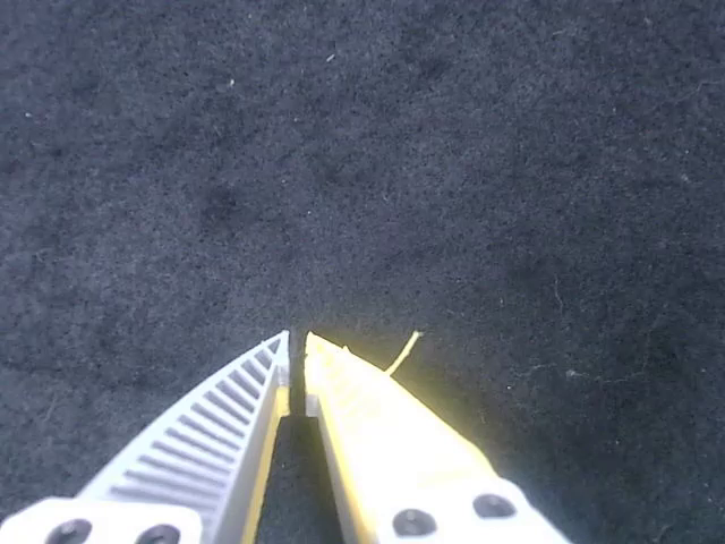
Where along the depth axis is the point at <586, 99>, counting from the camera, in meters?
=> Around 0.153 m.
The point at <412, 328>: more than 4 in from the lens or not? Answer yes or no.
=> Yes.
